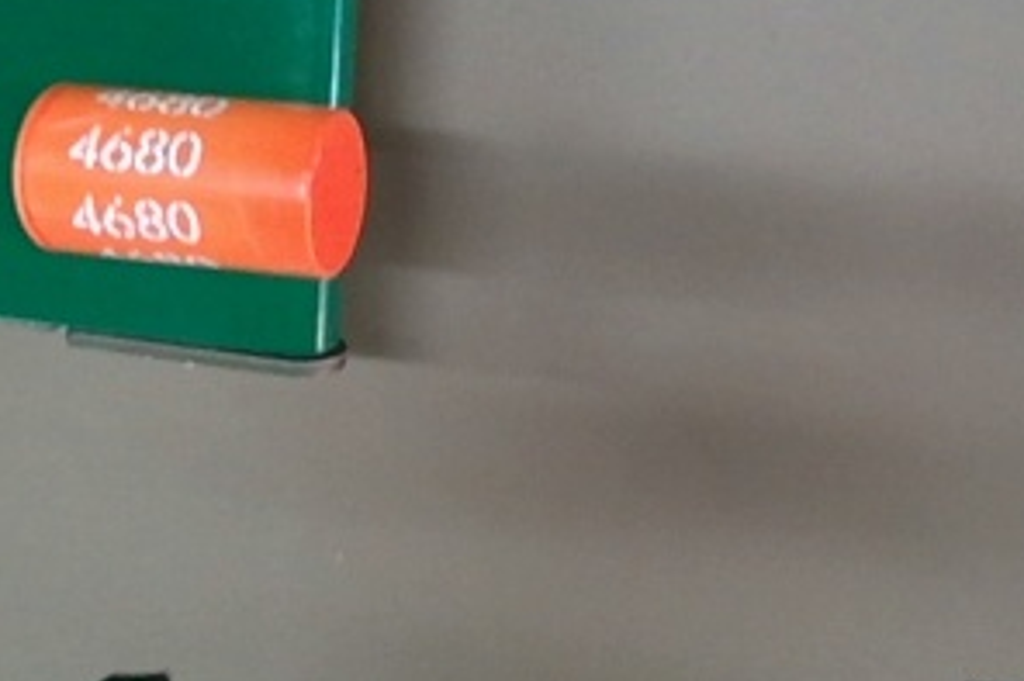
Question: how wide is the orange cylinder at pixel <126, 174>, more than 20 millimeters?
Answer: Yes.

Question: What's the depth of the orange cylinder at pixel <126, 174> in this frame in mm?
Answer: 352

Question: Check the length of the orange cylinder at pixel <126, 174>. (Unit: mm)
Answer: 93

